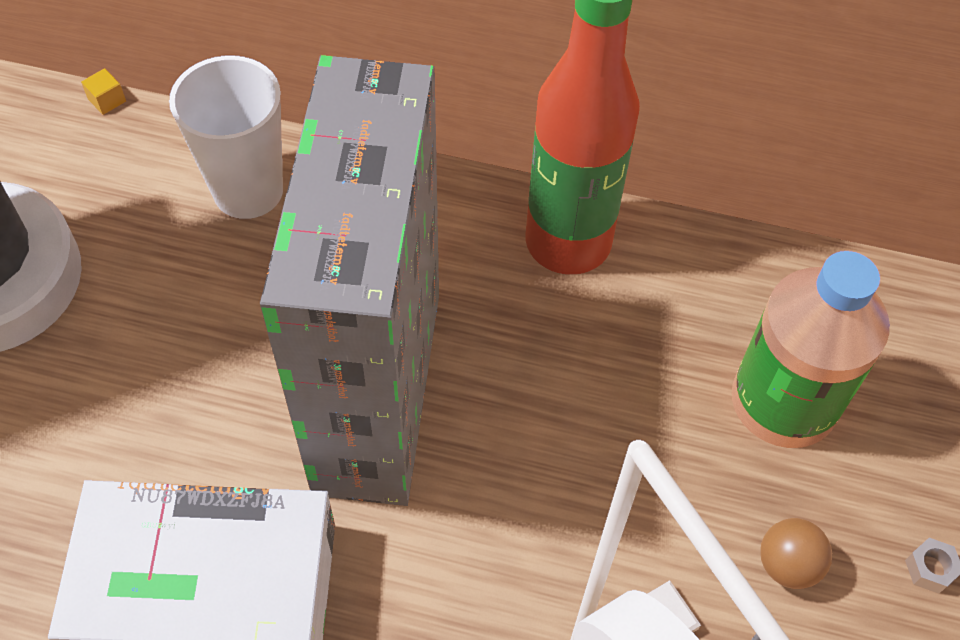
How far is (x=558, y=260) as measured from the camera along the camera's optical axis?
30.67 inches

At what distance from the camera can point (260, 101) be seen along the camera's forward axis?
2.551ft

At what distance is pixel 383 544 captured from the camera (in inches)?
27.16

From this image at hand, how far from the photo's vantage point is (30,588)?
26.46 inches

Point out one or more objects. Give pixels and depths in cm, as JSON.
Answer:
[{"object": "cup", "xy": [229, 109], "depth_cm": 78.8}, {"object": "ball", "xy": [796, 553], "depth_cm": 65.2}]

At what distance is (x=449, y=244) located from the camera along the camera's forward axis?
2.630 ft

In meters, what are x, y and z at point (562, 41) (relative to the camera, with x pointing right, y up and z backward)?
(0.072, 0.243, -1.021)

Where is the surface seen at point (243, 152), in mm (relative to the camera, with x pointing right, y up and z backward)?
(-149, 106, -739)

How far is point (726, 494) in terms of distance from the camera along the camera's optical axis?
710 mm

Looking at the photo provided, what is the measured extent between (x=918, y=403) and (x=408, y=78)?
0.393 meters

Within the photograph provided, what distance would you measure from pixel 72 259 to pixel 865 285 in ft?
1.610

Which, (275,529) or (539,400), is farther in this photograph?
(539,400)

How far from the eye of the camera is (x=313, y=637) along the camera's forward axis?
620mm

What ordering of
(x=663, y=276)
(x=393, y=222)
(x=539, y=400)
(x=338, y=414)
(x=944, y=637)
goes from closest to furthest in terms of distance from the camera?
1. (x=393, y=222)
2. (x=338, y=414)
3. (x=944, y=637)
4. (x=539, y=400)
5. (x=663, y=276)

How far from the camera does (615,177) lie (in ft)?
2.334

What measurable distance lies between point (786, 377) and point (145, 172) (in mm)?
463

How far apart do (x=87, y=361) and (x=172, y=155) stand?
0.563ft
